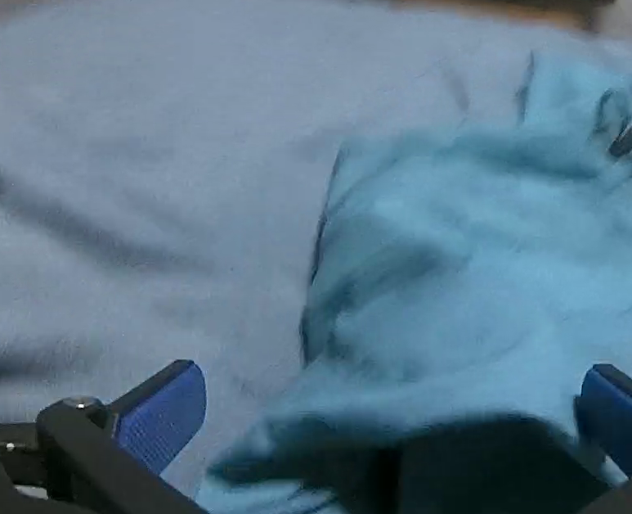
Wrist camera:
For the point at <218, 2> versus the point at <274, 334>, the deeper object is the point at <218, 2>.
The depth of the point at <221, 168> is 16.2 inches.
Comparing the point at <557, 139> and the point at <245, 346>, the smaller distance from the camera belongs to the point at <245, 346>.
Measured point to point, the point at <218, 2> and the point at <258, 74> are 13.9 inches apart.
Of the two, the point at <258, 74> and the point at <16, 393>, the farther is the point at <258, 74>.
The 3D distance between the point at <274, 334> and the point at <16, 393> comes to 4.8 inches.
